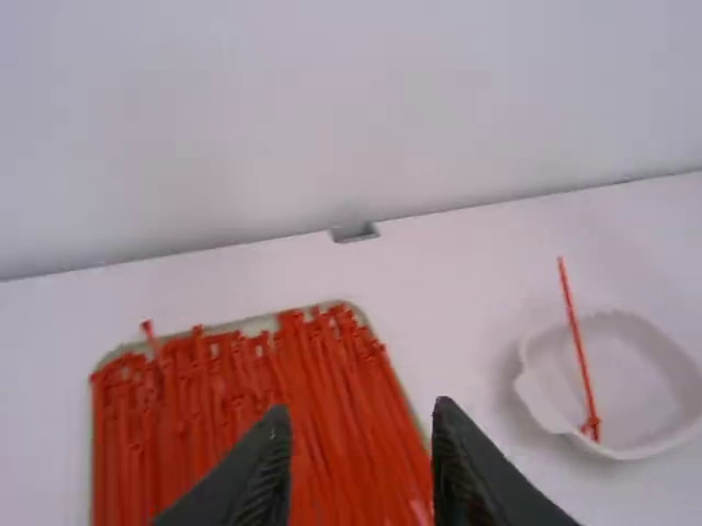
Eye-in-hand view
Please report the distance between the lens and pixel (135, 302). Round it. About 0.45 m.
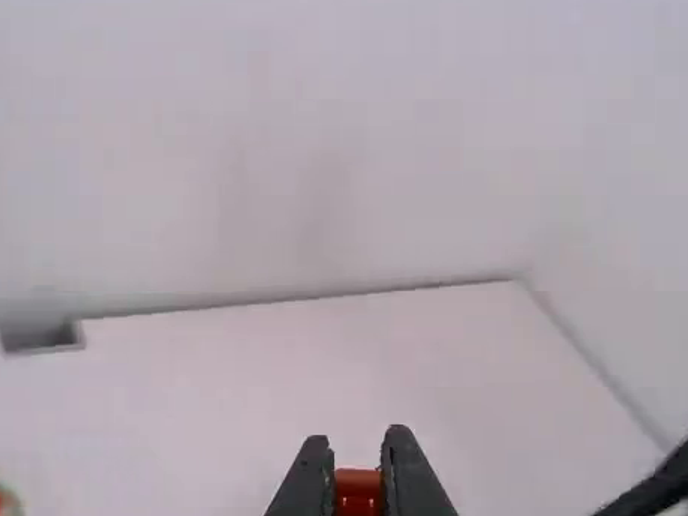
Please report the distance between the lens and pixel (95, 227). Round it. About 0.49 m.
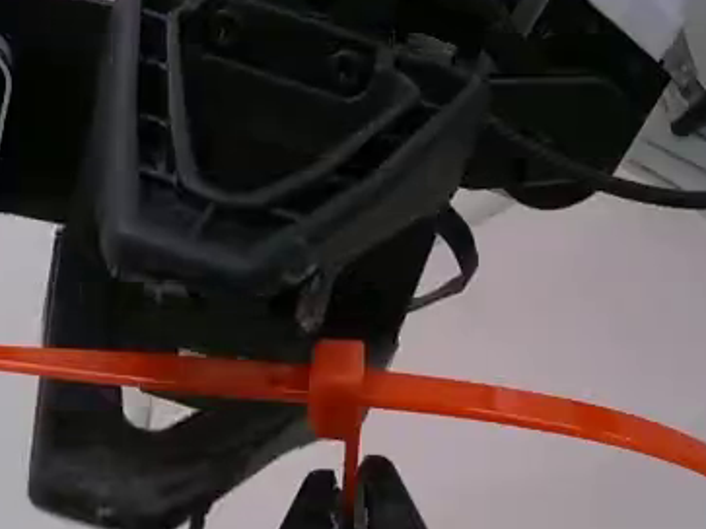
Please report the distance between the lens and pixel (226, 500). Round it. About 0.77 m.
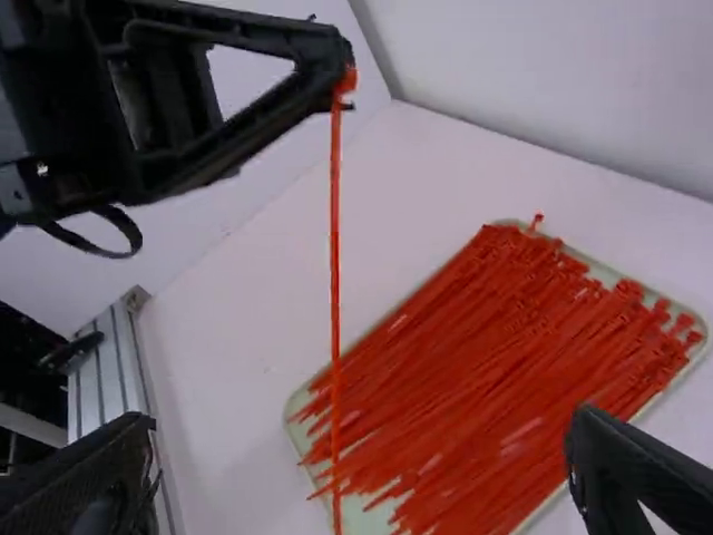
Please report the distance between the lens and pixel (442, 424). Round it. About 0.42 m.
